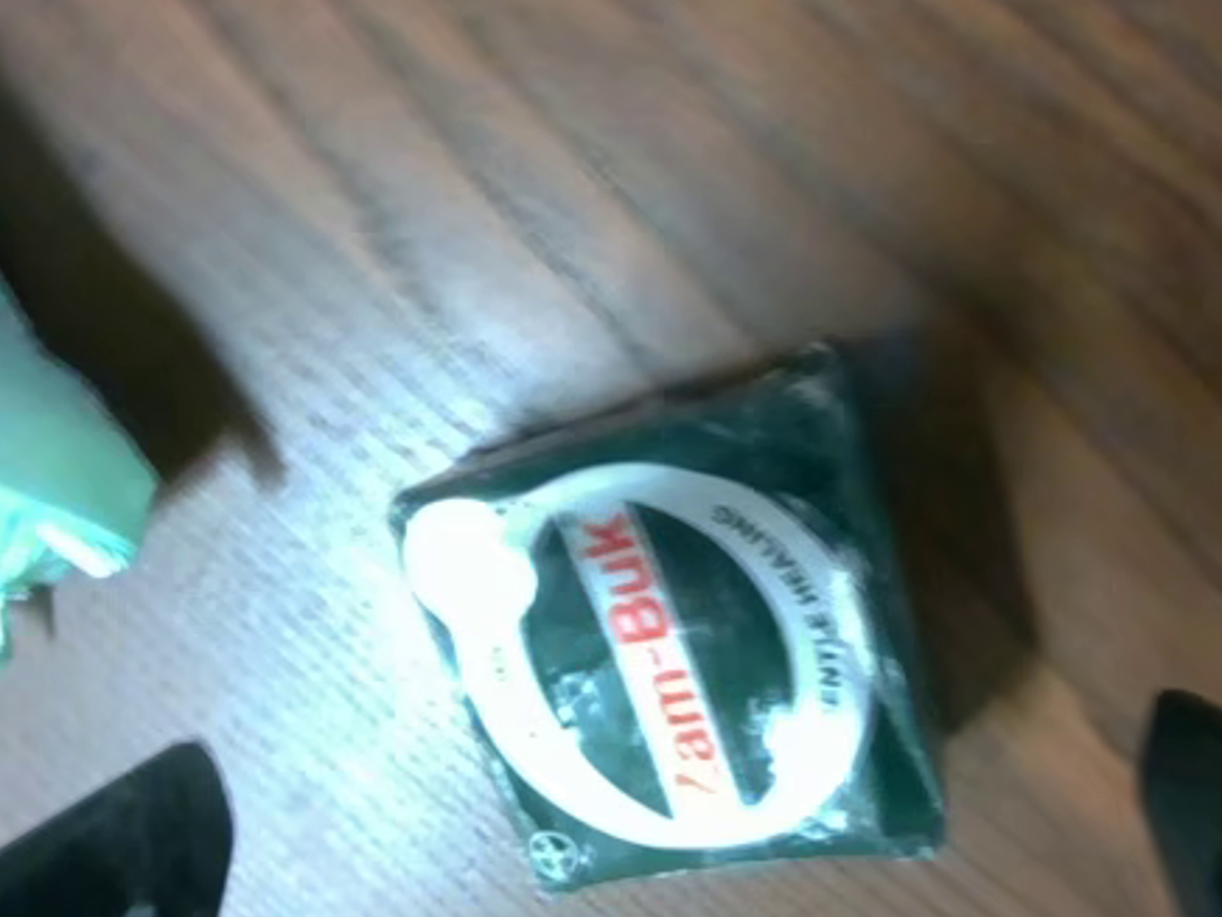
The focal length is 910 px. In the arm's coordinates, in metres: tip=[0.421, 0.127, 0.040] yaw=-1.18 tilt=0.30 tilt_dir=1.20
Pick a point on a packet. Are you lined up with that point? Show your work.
Packet: pixel (648, 565)
Spot straight below the gripper: (696, 695)
Error right in the image ≈ -0.006 m
Error up in the image ≈ 0.017 m
Image right, in the arm's axes = (cos(yaw), sin(yaw)) = (cos(-1.18), sin(-1.18)) = (0.381, -0.925)
Image up, in the arm's axes = (-sin(yaw), cos(yaw)) = (0.925, 0.381)
Move = error right × image right + error up × image up = -0.006 × (0.381, -0.925) + 0.017 × (0.925, 0.381) = (0.013, 0.012) m
New position = tip + move = (0.421, 0.127) + (0.013, 0.012) = (0.434, 0.139) m
Length of the move = √(0.013² + 0.012²) = 0.018 m
Lined up (within 0.02 m)? 0.018 < 0.02, so yes
